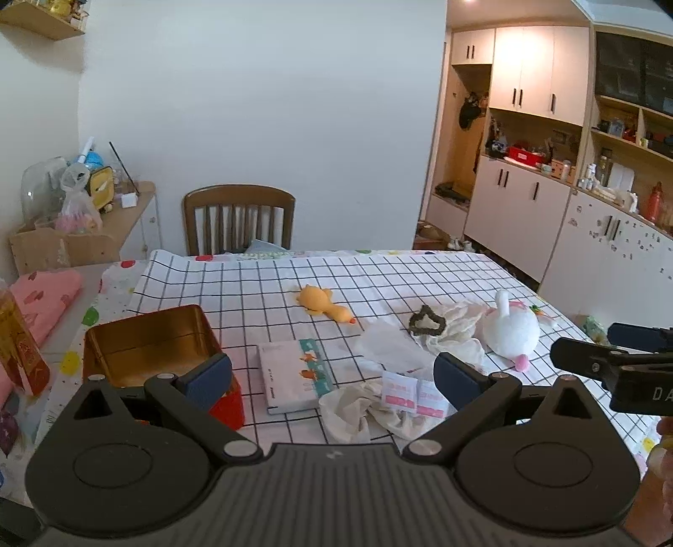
the white plush rabbit at 511,328 depth value:
452mm
the dark scrunchie at 427,322 range from camera:
508mm
camera range gap the yellow duck toy at 323,304 over the tissue pack at 295,375:
153mm
the crumpled white cloth at 457,326 range from camera:
495mm
closer: the spot at 288,81 or the spot at 374,108:
the spot at 288,81
camera depth of the wooden chair at 239,219:
1283mm
spatial distance the spot at 374,108 to the white plush rabbit at 511,328:
1198mm
